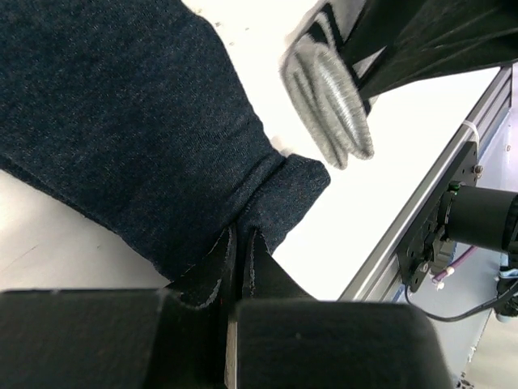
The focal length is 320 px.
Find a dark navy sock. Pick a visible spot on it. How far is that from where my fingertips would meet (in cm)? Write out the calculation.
Where the fingertips would meet: at (245, 234), depth ≈ 14.9 cm
Dark navy sock: at (122, 121), depth ≈ 10.8 cm
Ahead = object depth - fingertip depth = 10.8 - 14.9 = -4.1 cm
Right of the fingertips ≈ -4.0 cm
Down from the fingertips ≈ -4.3 cm
Straight-line distance = sqrt(ahead^2 + right^2 + down^2) = sqrt((-4.1)^2 + (-4.0)^2 + (-4.3)^2) = 7.2 cm
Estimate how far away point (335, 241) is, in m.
0.229
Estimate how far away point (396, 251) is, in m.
0.301
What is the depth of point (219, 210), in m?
0.137
